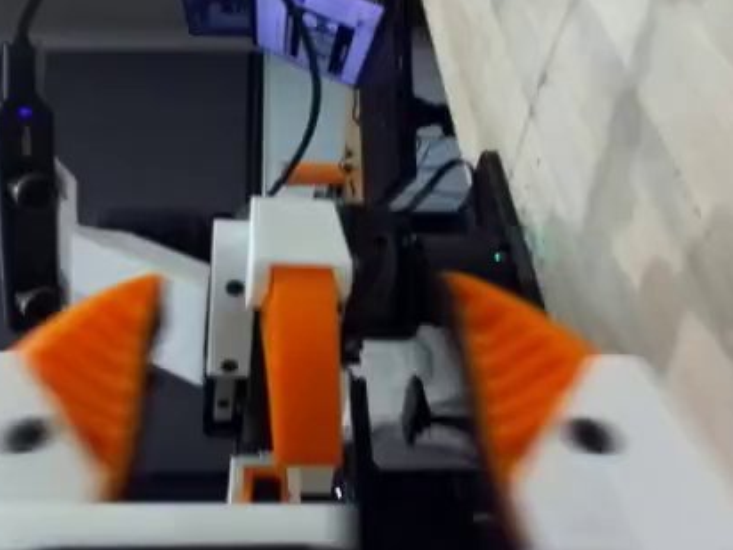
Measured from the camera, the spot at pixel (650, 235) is three hundred twenty-five millimetres away.
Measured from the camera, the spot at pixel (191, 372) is three hundred thirty-four millimetres away.
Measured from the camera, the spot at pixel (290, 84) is three thousand nine hundred seventeen millimetres away.
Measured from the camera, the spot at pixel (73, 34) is four thousand four hundred ten millimetres away.
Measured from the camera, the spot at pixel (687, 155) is two hundred ninety-four millimetres away.
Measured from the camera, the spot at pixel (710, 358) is two hundred eighty-two millimetres away.
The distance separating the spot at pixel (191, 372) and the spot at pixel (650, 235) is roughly two hundred thirty-six millimetres.
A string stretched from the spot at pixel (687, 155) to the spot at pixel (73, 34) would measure four thousand nine hundred seventy millimetres.
